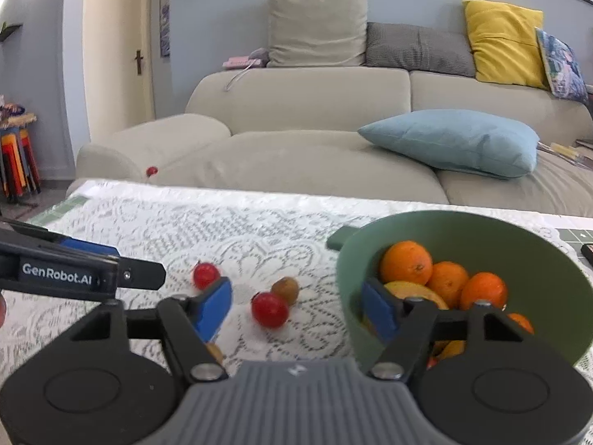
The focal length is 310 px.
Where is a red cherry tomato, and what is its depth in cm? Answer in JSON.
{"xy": [268, 308], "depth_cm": 24.6}
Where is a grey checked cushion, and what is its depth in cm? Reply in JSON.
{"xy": [407, 47], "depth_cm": 111.0}
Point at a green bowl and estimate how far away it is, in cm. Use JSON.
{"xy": [551, 292], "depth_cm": 18.4}
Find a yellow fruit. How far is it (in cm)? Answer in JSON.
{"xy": [407, 288], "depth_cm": 20.6}
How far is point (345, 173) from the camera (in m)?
0.649
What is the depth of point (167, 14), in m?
2.283
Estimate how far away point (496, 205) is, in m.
0.513
